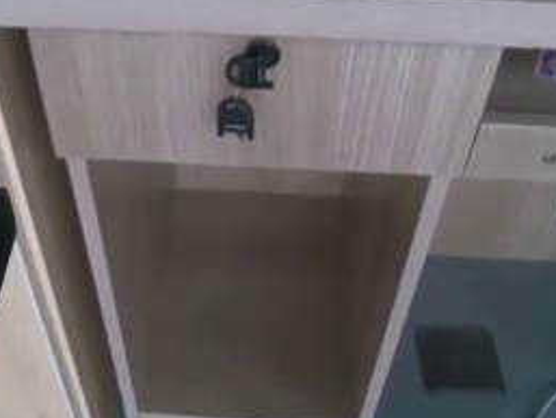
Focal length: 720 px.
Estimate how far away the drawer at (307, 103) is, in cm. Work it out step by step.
Physical size: about 28.4 cm
Opposite edges: (43, 93), (480, 111)
Size in pixels = sqrt((480 - 43)^2 + (111 - 93)^2) = 437 px
Distance from the camera = focal length * physical size / size in pixels = 720 * 28.4 / 437 = 46.8 cm
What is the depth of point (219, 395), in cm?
85.9
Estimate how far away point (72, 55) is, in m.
0.444
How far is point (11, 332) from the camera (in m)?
0.659
